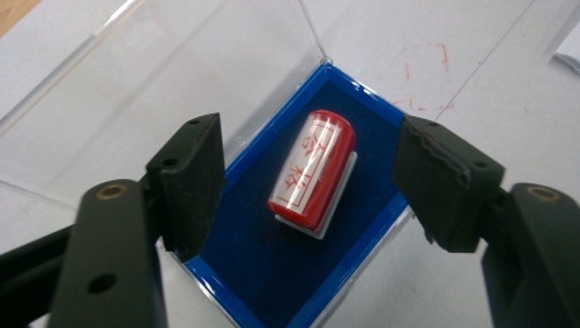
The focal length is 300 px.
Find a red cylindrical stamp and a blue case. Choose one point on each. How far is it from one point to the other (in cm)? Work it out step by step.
Red cylindrical stamp: pixel (320, 160), depth: about 12.5 cm
Blue case: pixel (274, 272), depth: about 14.4 cm
Gap across the image: about 5.8 cm
Depth gap = 14.4 - 12.5 = 1.9 cm
Distance = sqrt(gap across the image^2 + depth gap^2) = sqrt(5.8^2 + 1.9^2) = 6.1 cm
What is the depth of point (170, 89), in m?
0.198
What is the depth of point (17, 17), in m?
0.269
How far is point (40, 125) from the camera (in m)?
0.206
